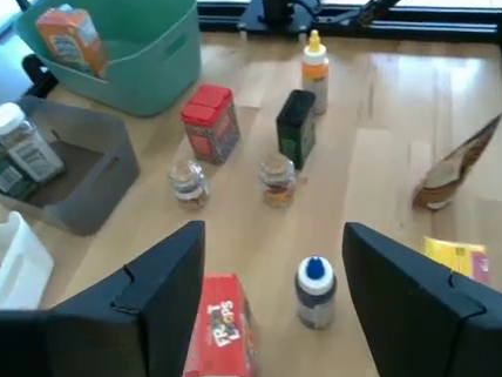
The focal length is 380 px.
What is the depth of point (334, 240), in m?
0.416
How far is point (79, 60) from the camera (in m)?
0.606
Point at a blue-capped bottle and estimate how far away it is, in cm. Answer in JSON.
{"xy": [313, 278], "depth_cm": 29.2}
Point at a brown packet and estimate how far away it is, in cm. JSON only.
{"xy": [441, 181], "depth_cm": 38.3}
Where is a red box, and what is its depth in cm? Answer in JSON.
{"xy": [223, 340], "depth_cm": 24.6}
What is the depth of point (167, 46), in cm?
51.6
